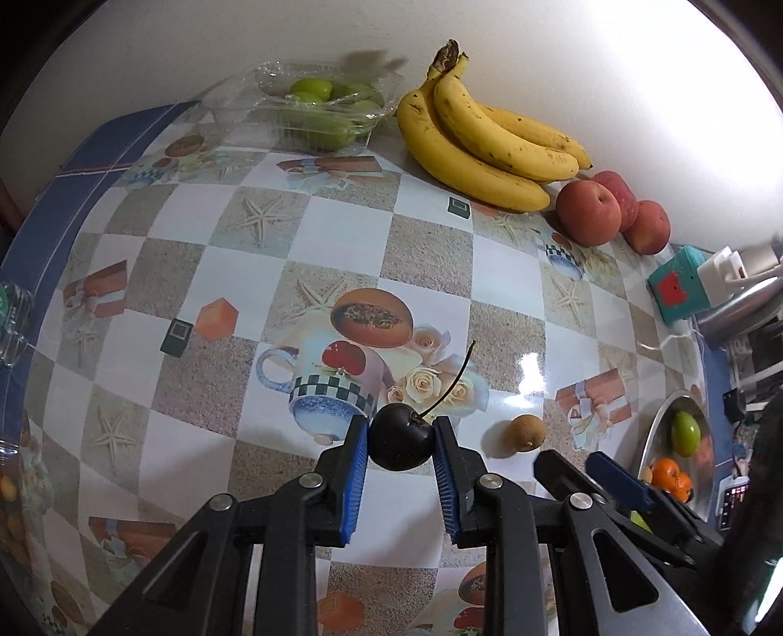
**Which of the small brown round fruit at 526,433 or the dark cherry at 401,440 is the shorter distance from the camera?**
The dark cherry

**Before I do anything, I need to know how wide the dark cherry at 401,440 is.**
0.026 meters

